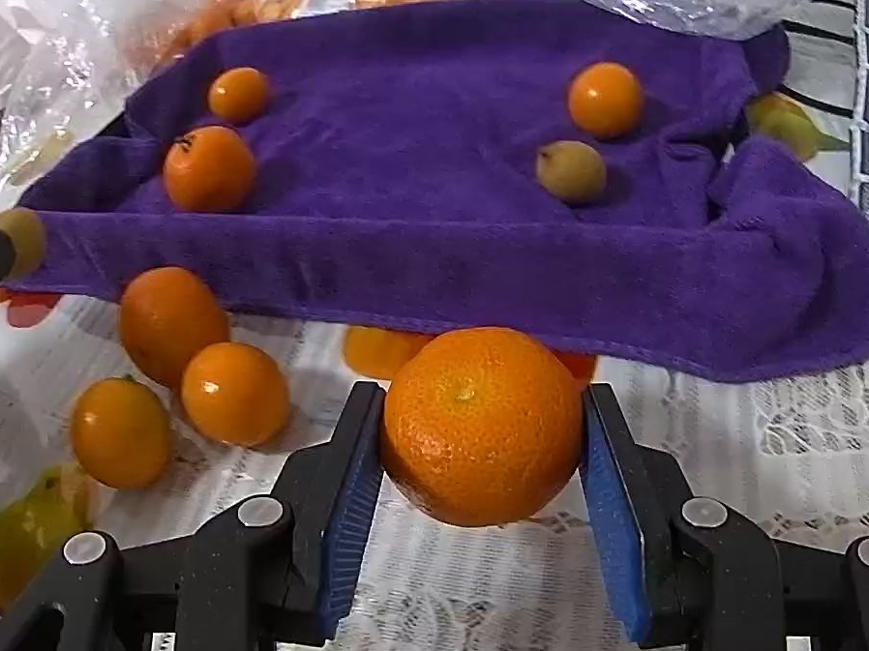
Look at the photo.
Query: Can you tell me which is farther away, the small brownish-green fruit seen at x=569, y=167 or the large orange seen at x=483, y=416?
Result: small brownish-green fruit
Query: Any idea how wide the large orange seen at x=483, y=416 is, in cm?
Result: 3.6
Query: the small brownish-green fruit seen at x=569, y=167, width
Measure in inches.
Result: 1.0
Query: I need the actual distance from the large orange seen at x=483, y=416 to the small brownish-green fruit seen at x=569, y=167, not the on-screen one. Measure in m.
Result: 0.126
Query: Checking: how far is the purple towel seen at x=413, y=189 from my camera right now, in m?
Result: 0.245
